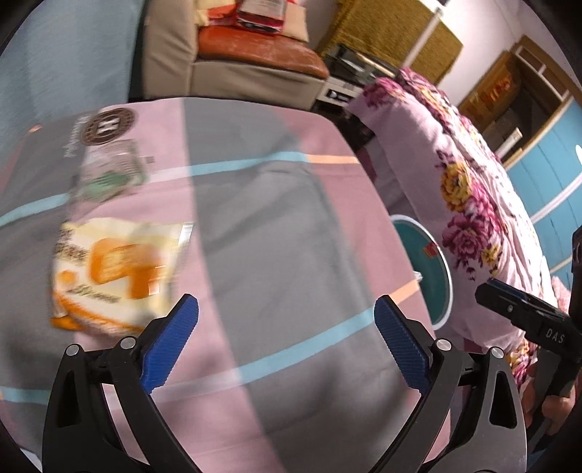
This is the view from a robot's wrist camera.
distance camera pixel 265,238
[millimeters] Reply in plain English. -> The depth is 214 mm.
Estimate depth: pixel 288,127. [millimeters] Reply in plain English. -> I'd estimate 314 mm.
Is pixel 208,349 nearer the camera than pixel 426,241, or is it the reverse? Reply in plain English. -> Pretty sure it's pixel 208,349.
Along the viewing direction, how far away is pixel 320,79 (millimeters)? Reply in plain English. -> Close to 901 mm.
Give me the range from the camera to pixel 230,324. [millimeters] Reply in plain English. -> That's 167 mm.
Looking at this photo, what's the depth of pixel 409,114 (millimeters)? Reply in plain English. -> Maybe 508 mm.
